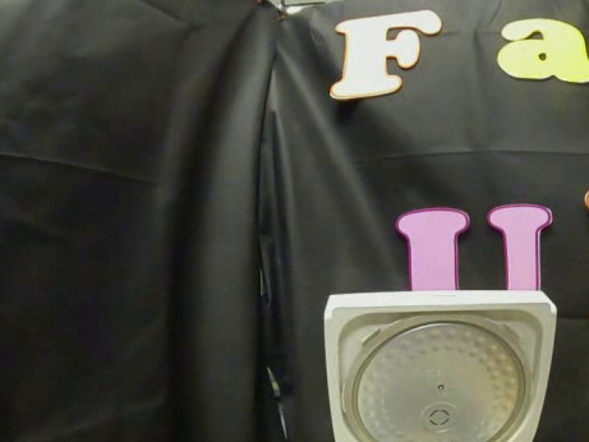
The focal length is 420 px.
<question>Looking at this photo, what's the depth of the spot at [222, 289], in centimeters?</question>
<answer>77.2 centimeters</answer>
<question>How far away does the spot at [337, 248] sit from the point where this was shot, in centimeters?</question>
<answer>88.8 centimeters</answer>
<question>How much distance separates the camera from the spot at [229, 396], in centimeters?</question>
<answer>70.2 centimeters</answer>
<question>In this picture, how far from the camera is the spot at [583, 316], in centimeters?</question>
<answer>63.8 centimeters</answer>
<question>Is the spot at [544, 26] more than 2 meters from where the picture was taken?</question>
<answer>no</answer>
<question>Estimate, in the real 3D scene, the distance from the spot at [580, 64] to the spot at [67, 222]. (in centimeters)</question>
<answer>109.0 centimeters</answer>
